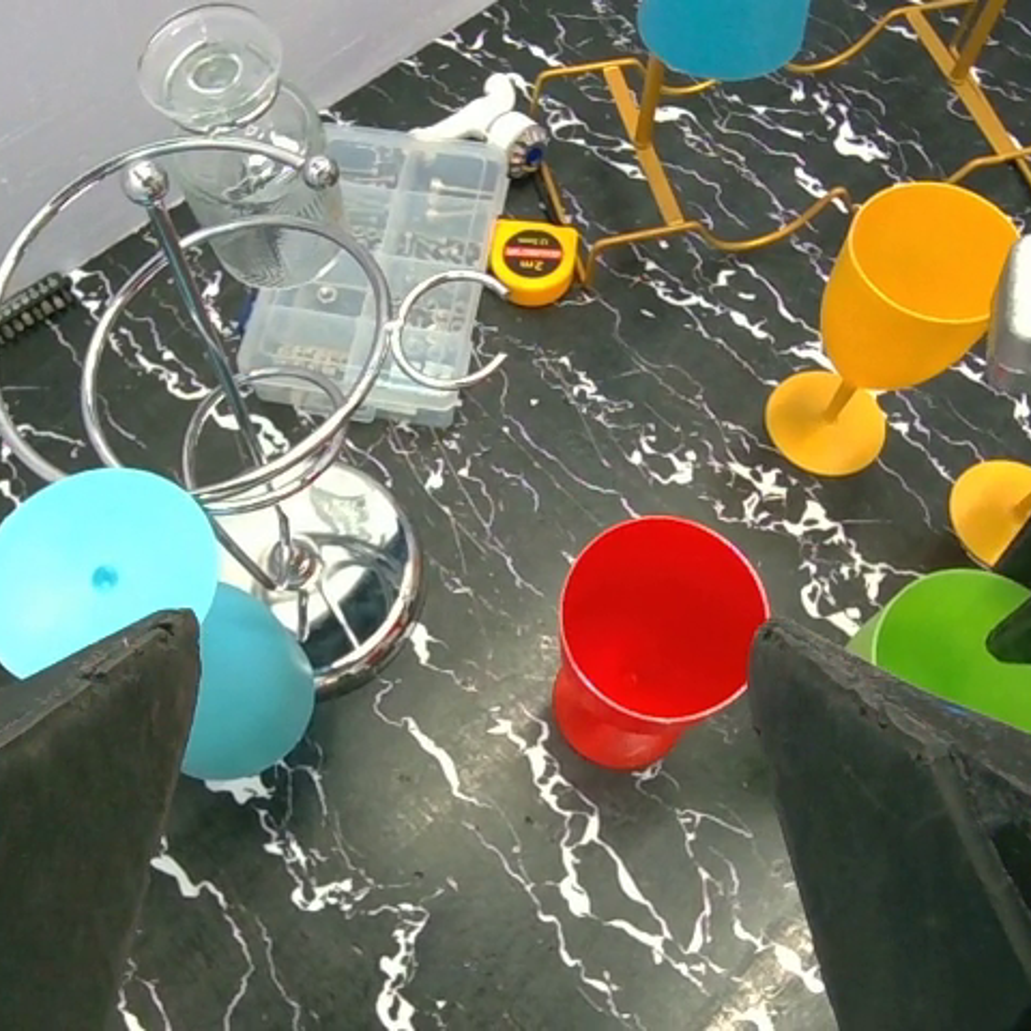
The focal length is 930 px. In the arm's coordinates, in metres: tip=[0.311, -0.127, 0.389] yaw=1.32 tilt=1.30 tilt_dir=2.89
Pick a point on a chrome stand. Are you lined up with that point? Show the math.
Chrome stand: pixel (314, 531)
Going straight down, the gripper lands at: (470, 851)
Offset right in the image ~ -0.092 m
Offset up in the image ~ 0.173 m
Image right, in the arm's axes = (cos(yaw), sin(yaw)) = (cos(1.32), sin(1.32)) = (0.248, 0.969)
Image up, in the arm's axes = (-sin(yaw), cos(yaw)) = (-0.969, 0.248)
Move = offset right * image right + offset up * image up = -0.092 * (0.248, 0.969) + 0.173 * (-0.969, 0.248) = (-0.190, -0.046) m
Goal = tip + move = (0.311, -0.127) + (-0.190, -0.046) = (0.121, -0.173) m
Length of the move = sqrt((-0.190)**2 + (-0.046)**2) = 0.195 m
Lined up (within 0.02 m)? 0.195 >= 0.02, so no
